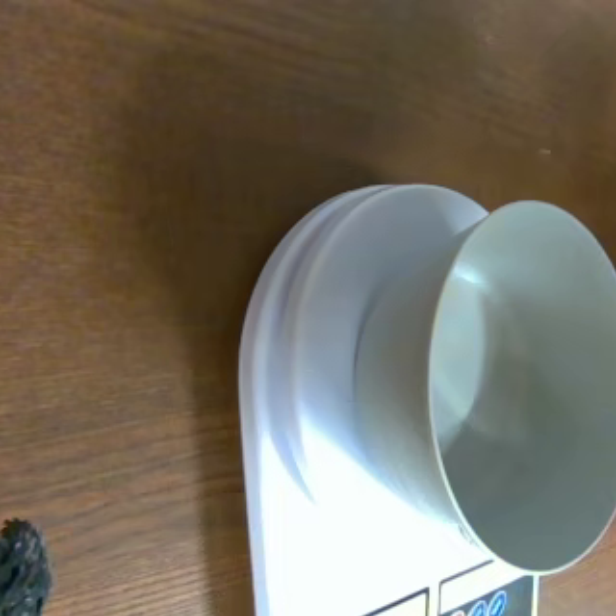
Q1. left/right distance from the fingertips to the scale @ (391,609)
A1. 16mm to the right.

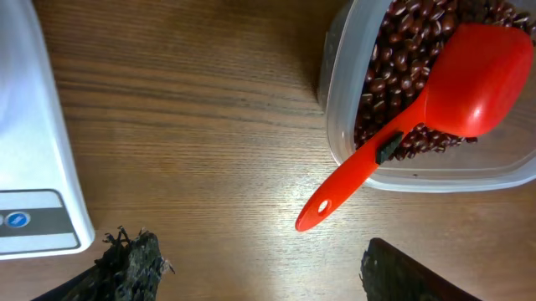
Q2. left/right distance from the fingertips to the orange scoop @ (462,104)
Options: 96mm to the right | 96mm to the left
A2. 96mm to the right

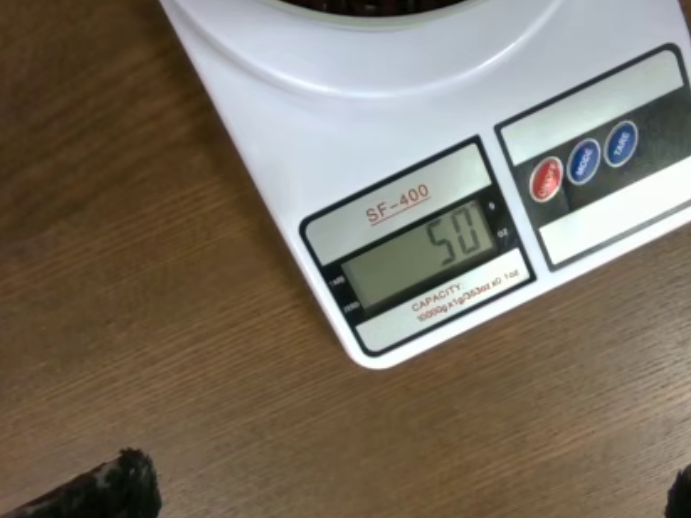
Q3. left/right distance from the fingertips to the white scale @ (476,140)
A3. 18mm to the right.

